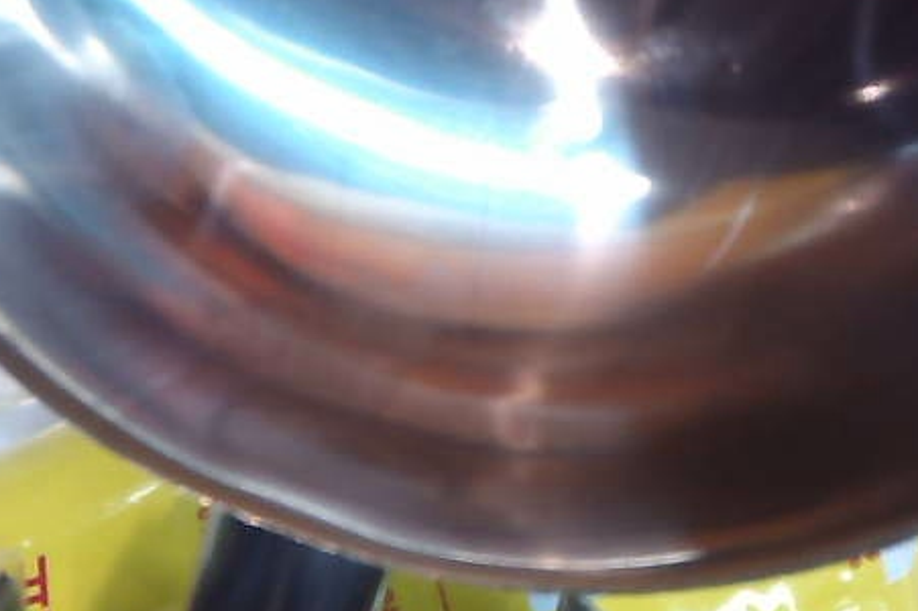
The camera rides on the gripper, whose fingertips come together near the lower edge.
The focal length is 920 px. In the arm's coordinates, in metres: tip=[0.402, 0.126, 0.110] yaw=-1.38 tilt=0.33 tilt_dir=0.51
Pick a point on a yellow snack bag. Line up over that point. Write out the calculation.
Yellow snack bag: pixel (102, 538)
Spot straight below the gripper: (283, 599)
Error right in the image ~ -0.032 m
Error up in the image ~ -0.013 m, ignoring height (the point only appears above the landing spot because of the viewpoint)
Image right, in the arm's axes = (cos(yaw), sin(yaw)) = (cos(-1.38), sin(-1.38)) = (0.190, -0.982)
Image up, in the arm's axes = (-sin(yaw), cos(yaw)) = (0.982, 0.190)
Move = error right * image right + error up * image up = -0.032 * (0.190, -0.982) + (-0.013) * (0.982, 0.190) = (-0.019, 0.029) m
New position = tip + move = (0.402, 0.126) + (-0.019, 0.029) = (0.383, 0.155) m
Length of the move = sqrt((-0.019)**2 + 0.029**2) = 0.035 m
Lined up to begin with (within 0.02 m)? 0.035 >= 0.02, so no
